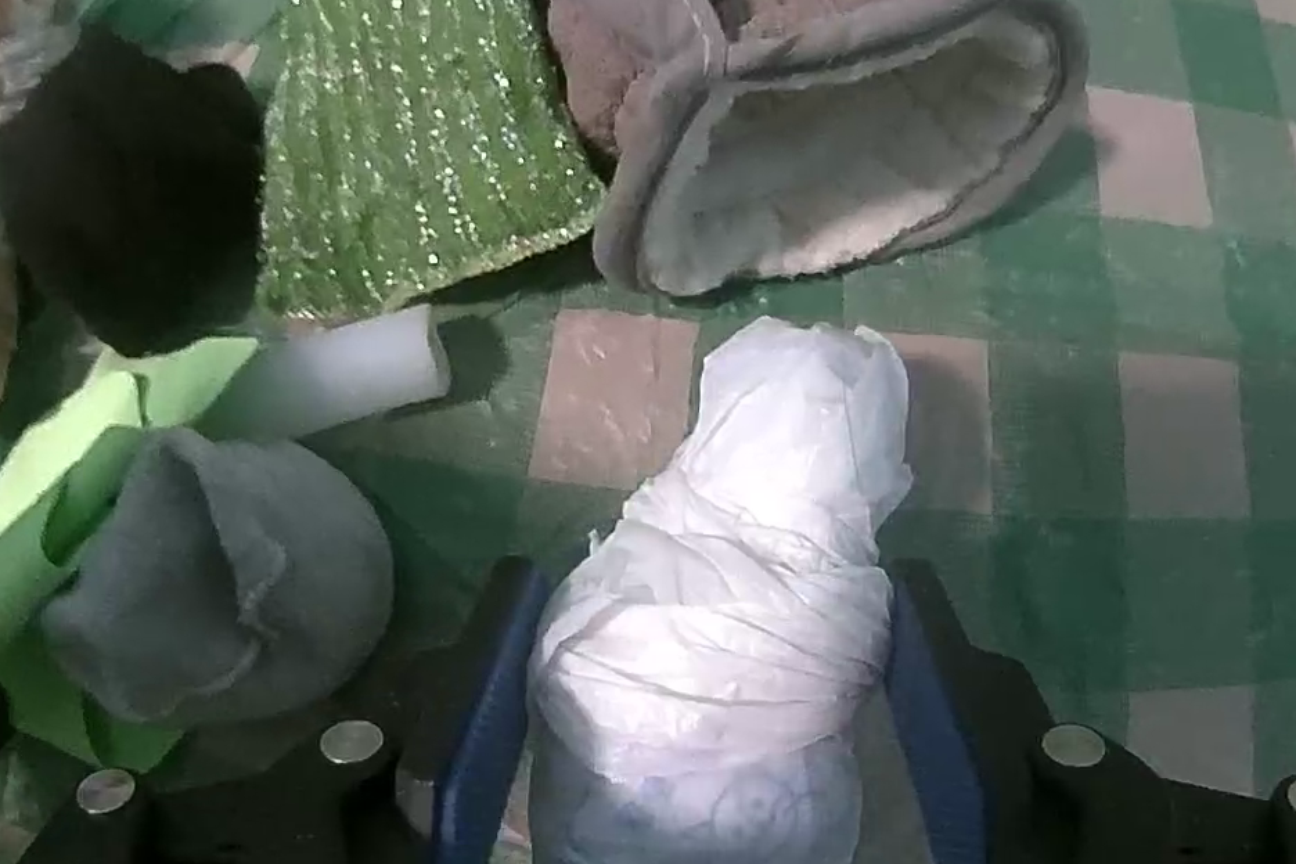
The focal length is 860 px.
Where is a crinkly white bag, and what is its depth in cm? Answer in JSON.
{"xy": [705, 661], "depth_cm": 9.6}
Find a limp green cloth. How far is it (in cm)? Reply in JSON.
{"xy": [420, 148], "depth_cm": 15.3}
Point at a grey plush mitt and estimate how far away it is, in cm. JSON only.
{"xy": [913, 123], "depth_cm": 14.9}
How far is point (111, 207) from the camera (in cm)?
13.9
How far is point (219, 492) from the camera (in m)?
0.107
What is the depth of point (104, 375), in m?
0.150
